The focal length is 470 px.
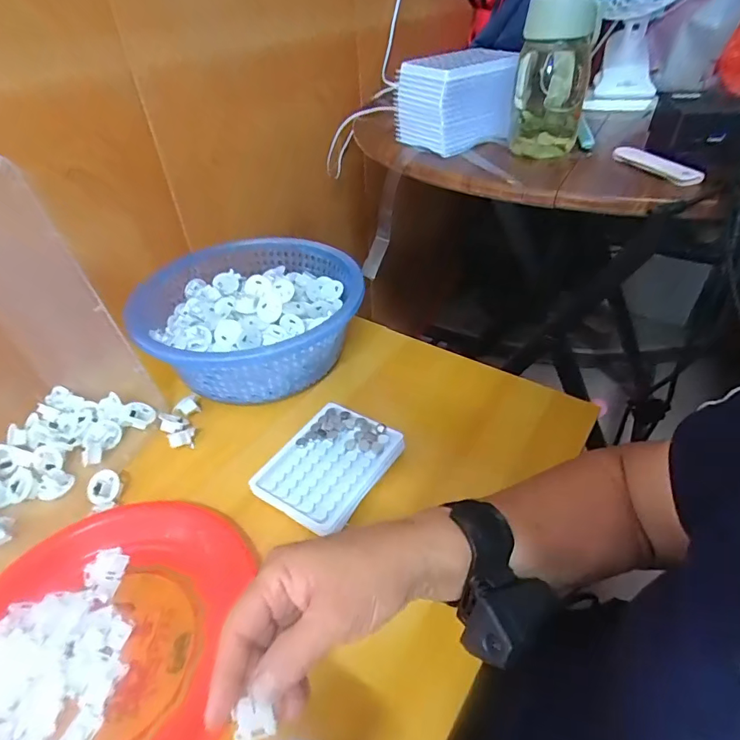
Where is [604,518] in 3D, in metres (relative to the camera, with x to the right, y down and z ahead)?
(0.167, 0.105, 0.330)

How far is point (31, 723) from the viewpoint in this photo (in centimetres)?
32.0

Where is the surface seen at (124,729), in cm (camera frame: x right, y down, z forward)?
(-16.7, 24.5, 31.7)

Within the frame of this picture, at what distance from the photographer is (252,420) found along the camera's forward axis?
55.4 centimetres

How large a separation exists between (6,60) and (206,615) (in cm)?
55.7

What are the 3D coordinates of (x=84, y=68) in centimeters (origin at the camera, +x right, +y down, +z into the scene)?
(-30.5, -32.2, 49.7)

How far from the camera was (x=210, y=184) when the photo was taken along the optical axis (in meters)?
1.21

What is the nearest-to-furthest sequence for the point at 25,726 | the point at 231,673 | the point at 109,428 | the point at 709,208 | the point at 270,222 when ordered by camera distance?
the point at 231,673
the point at 25,726
the point at 709,208
the point at 109,428
the point at 270,222

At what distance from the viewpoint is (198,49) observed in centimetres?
88.4

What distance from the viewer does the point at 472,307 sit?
130.7 cm

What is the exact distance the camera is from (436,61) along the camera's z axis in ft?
1.69

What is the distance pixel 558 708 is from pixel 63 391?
571mm

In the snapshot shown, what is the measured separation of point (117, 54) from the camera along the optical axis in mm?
519

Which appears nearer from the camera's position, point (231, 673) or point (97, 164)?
point (231, 673)

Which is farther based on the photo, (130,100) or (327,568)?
(130,100)

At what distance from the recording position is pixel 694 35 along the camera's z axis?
24.25 inches

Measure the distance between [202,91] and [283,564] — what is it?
1035 millimetres

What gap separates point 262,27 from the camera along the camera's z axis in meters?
0.76

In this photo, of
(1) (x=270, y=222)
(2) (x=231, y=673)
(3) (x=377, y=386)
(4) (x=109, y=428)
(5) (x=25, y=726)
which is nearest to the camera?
(2) (x=231, y=673)

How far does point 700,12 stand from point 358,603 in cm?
79.1

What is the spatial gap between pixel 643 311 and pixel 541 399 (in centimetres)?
100.6

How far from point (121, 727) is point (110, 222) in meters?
0.52
